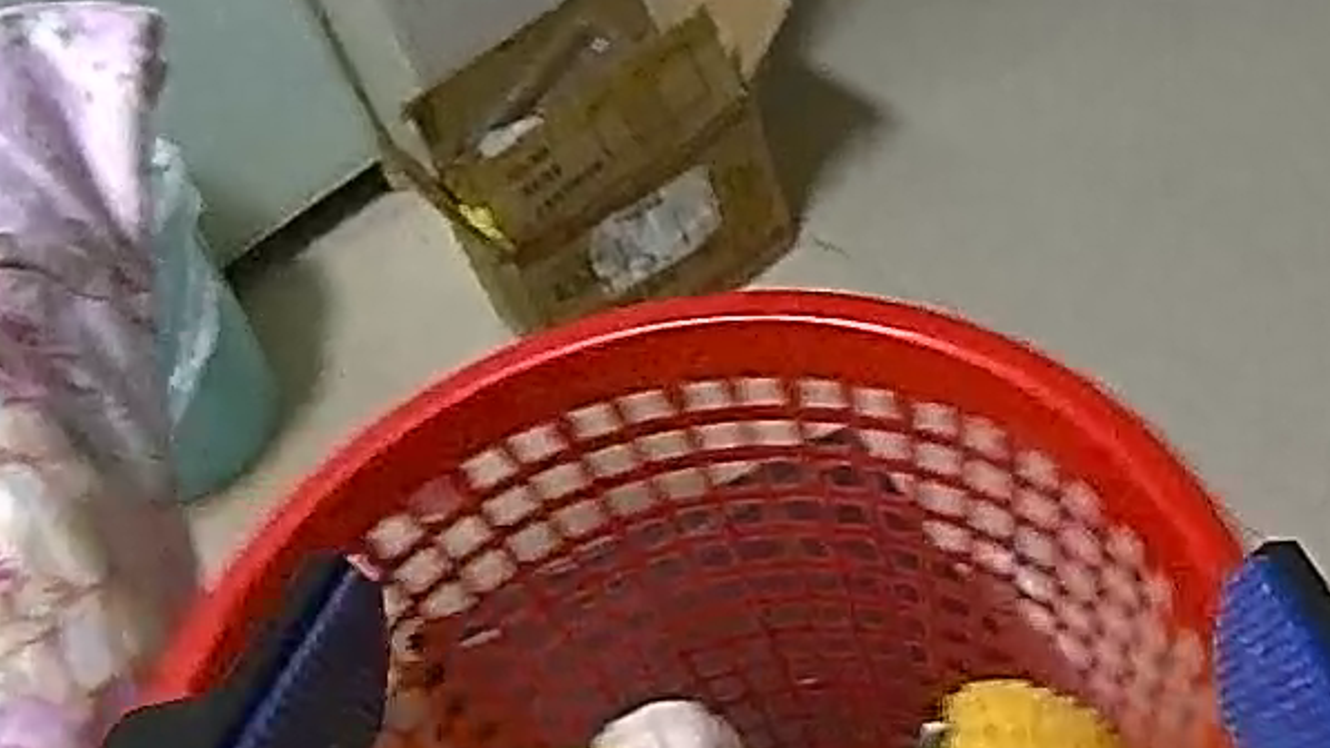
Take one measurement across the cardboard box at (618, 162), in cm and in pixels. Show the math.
Actual size: about 29.1 cm
Edge pixels: (471, 260), (761, 69)
Apparent size = sqrt((761 - 471)^2 + (260 - 69)^2) = 347 px
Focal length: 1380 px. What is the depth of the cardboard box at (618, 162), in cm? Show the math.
Depth = focal length * actual size / apparent size = 1380 * 29.1 / 347 = 115.7 cm
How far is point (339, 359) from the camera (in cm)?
130.7
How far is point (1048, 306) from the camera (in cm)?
115.3
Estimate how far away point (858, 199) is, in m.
1.30
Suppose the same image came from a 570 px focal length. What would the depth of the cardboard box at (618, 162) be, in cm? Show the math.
Depth = focal length * actual size / apparent size = 570 * 29.1 / 347 = 47.8 cm
